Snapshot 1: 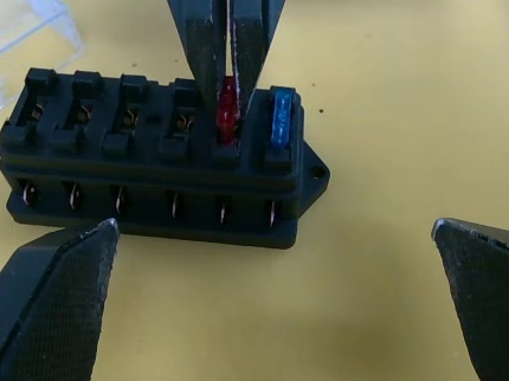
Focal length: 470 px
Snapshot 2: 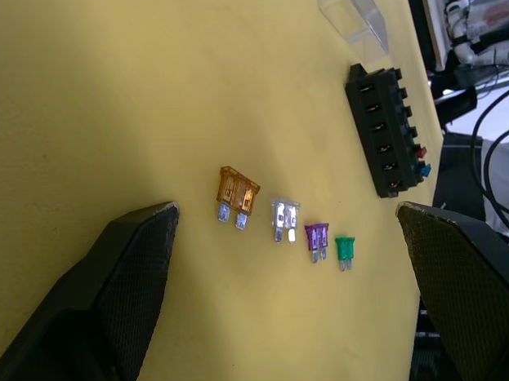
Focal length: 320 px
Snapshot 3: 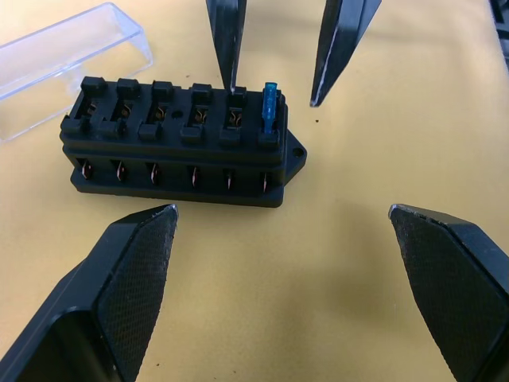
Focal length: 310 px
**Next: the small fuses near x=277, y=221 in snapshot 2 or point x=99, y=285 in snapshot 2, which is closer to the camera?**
point x=99, y=285 in snapshot 2

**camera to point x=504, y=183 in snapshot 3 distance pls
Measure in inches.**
5.6in

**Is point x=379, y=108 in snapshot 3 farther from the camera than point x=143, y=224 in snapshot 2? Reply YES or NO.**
YES

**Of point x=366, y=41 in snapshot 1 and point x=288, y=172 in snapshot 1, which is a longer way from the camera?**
point x=366, y=41 in snapshot 1

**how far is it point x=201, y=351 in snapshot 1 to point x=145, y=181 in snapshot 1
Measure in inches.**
2.0in

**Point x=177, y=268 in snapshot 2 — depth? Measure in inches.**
3.8in

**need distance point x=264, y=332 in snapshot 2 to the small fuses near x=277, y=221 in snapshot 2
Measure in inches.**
1.7in

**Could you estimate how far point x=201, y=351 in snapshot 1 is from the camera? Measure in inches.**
4.9in

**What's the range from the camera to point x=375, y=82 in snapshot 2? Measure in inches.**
8.9in

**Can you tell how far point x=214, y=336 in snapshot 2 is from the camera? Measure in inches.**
4.0in

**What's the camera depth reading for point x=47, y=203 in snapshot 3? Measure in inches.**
5.4in

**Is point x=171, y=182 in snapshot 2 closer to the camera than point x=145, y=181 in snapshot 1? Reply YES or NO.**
YES

